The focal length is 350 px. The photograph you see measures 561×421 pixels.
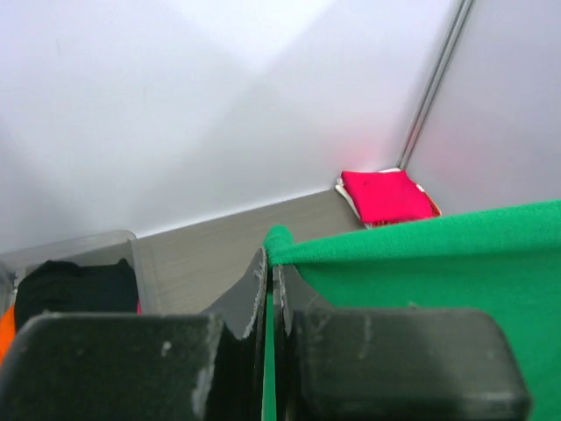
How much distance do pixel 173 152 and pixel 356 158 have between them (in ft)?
1.89

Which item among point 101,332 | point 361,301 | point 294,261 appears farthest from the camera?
point 361,301

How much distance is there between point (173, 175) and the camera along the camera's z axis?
841mm

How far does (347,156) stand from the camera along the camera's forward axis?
1075 millimetres

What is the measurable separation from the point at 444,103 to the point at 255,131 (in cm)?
57.9

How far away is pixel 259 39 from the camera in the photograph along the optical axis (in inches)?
28.05

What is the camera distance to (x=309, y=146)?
979 mm

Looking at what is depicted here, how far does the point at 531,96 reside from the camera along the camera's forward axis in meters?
0.79

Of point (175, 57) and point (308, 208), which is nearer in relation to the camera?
point (175, 57)

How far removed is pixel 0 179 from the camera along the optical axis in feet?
2.20

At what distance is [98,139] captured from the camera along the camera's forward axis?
0.70 meters

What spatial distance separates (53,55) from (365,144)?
82.1 centimetres

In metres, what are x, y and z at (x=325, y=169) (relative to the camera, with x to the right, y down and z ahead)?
(0.137, -0.132, 1.069)

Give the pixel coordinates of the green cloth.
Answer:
[421, 264]

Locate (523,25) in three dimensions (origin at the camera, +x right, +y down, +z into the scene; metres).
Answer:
(0.550, -0.423, 0.773)

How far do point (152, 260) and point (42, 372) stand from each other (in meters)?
0.88

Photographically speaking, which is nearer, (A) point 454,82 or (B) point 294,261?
(B) point 294,261

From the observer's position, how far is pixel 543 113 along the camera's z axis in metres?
0.78
